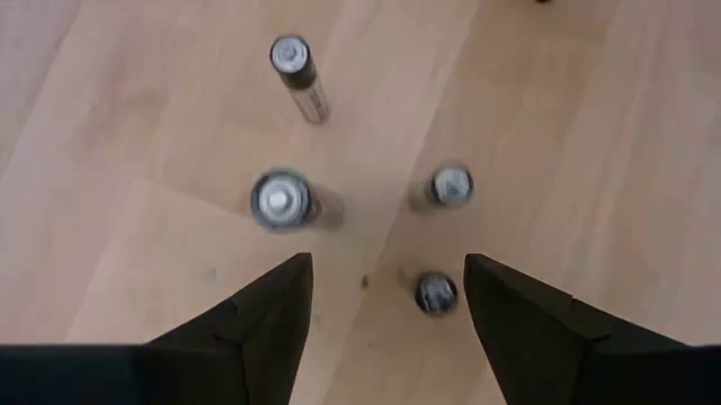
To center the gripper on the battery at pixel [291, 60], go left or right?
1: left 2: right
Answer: 1: left
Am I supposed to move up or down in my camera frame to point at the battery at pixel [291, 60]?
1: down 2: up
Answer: 2: up
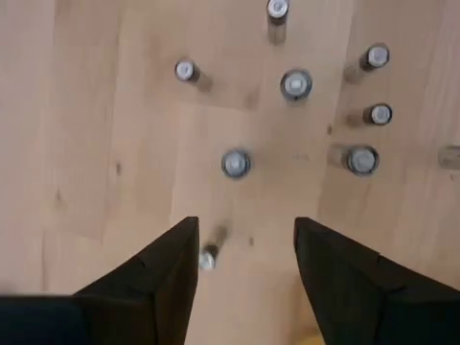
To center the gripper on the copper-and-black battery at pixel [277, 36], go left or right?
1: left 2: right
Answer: 2: right
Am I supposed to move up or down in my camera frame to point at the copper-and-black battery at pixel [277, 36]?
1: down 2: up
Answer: 2: up
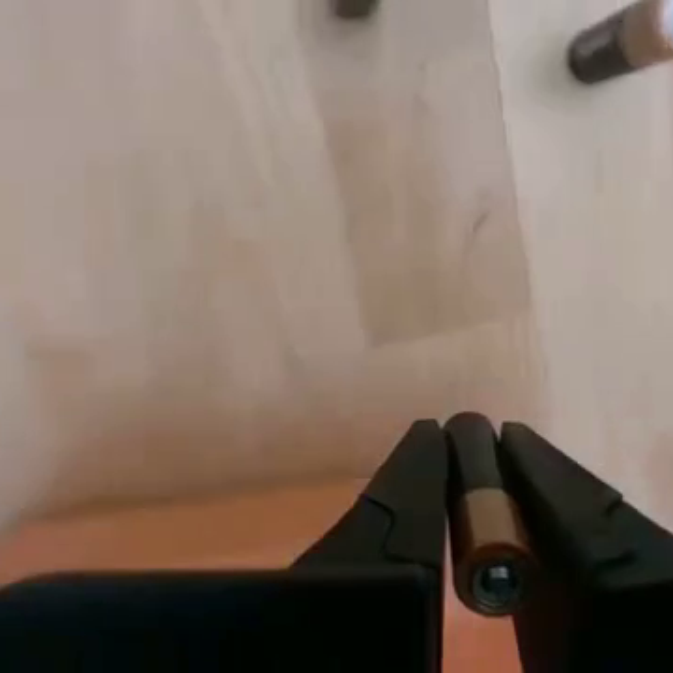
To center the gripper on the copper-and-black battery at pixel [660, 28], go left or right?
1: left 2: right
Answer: 2: right
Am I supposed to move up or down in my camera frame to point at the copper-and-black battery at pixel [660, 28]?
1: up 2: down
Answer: 1: up
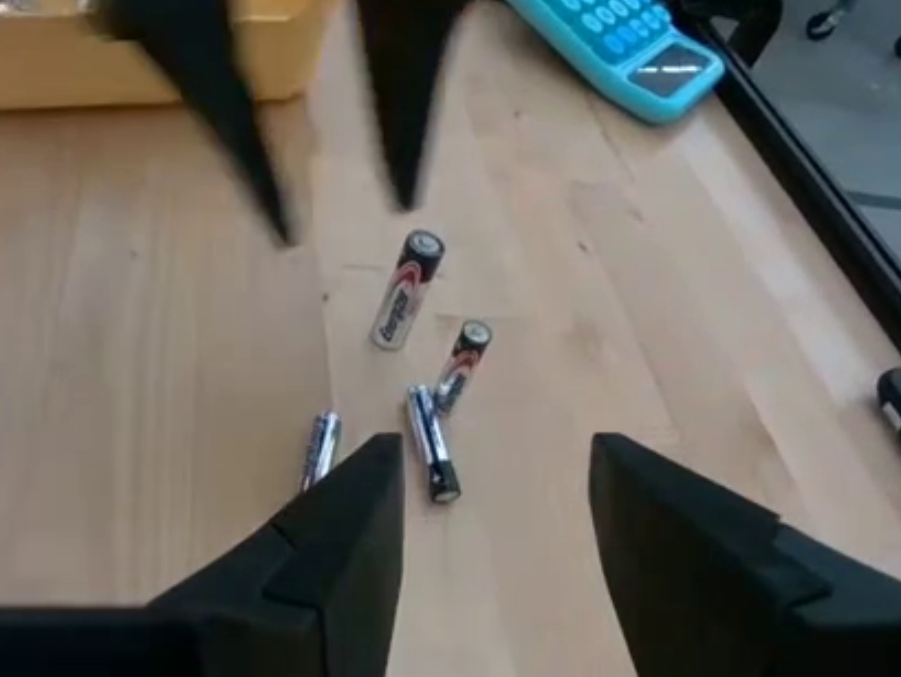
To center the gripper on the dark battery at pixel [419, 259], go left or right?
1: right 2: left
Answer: 2: left
